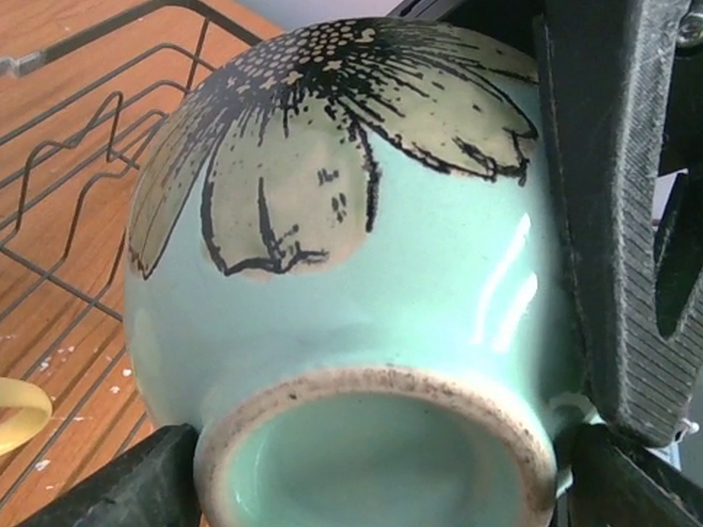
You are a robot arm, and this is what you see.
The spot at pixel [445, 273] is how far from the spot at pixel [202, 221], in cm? The distance of the spot at pixel [202, 221] from the spot at pixel [445, 273] is about 4cm.
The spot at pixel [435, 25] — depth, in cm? From the lens, the spot at pixel [435, 25] is about 10cm away.
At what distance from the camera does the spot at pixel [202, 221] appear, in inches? The distance from the camera to the spot at pixel [202, 221] is 4in.
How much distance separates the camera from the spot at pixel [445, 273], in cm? Seen from the camera, the spot at pixel [445, 273] lies at a depth of 8cm.
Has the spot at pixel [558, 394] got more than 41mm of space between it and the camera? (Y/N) Y.
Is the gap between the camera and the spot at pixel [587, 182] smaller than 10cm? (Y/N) Y.
